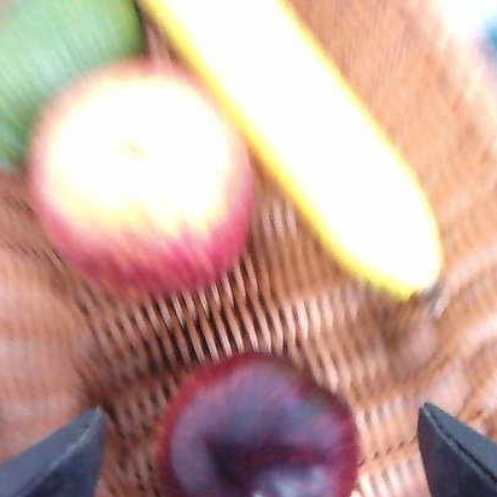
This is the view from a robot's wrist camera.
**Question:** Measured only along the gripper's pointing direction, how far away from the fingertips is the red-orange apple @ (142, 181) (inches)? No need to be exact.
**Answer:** approximately 2 inches

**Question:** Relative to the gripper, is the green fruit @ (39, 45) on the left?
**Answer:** yes

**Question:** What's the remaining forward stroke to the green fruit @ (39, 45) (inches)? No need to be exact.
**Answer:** approximately 4 inches

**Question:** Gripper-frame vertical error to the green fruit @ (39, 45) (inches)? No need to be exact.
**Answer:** 3 inches up

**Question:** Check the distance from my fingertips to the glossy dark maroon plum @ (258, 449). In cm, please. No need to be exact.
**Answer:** approximately 3 centimeters

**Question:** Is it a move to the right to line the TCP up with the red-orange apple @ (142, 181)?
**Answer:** no

